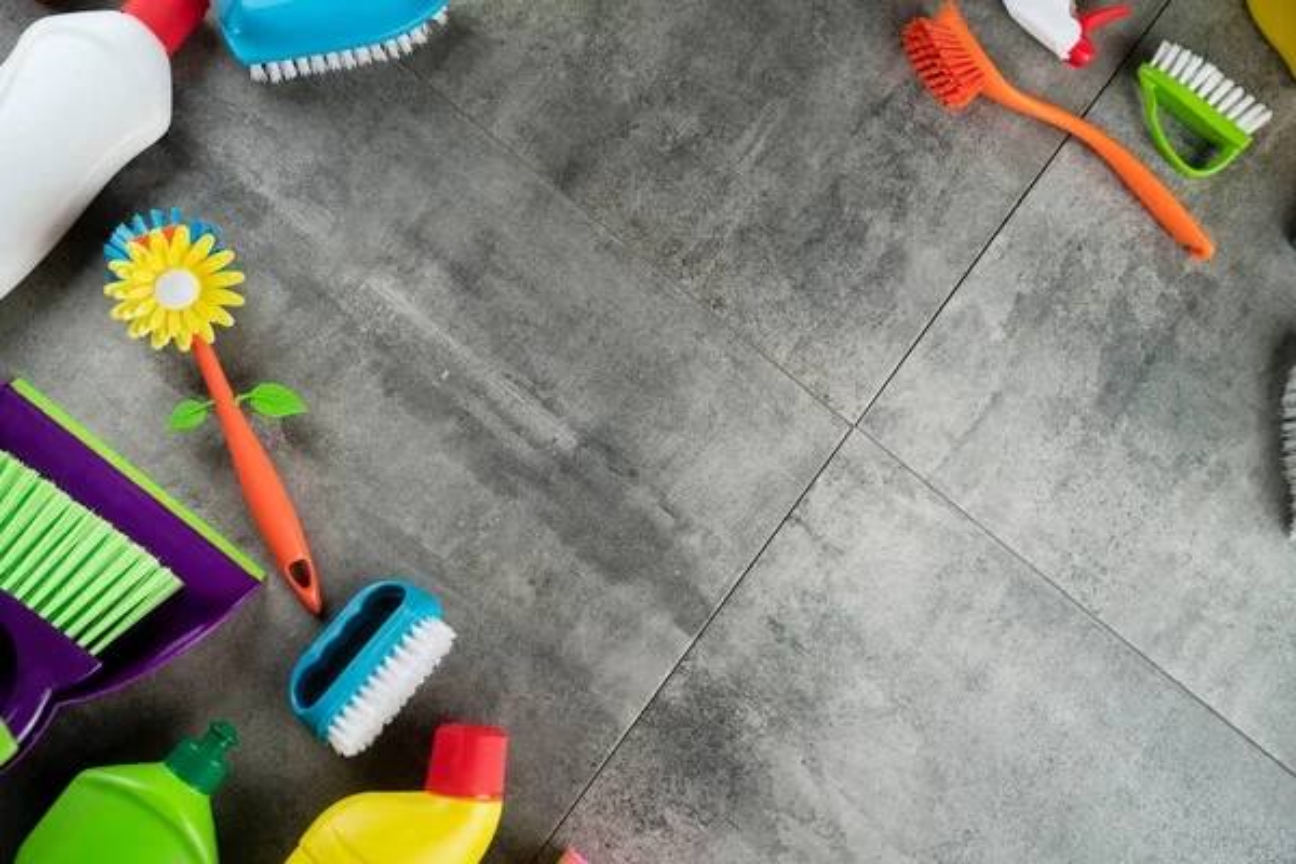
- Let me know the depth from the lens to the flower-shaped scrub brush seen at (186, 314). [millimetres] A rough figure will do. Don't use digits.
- Nine hundred fifty-eight millimetres
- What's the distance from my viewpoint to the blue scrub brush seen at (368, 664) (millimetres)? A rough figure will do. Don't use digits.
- Nine hundred fifty-two millimetres
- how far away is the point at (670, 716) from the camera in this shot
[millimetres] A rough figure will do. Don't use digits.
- One thousand twenty-four millimetres
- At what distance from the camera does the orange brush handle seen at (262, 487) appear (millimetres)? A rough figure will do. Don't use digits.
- Nine hundred eighty-four millimetres
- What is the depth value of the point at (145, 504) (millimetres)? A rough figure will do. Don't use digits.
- Nine hundred fifty-five millimetres
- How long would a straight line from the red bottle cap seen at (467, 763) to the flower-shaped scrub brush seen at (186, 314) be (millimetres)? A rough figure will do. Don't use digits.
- Three hundred four millimetres
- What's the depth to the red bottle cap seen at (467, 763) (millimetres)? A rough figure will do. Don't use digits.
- Nine hundred forty-seven millimetres
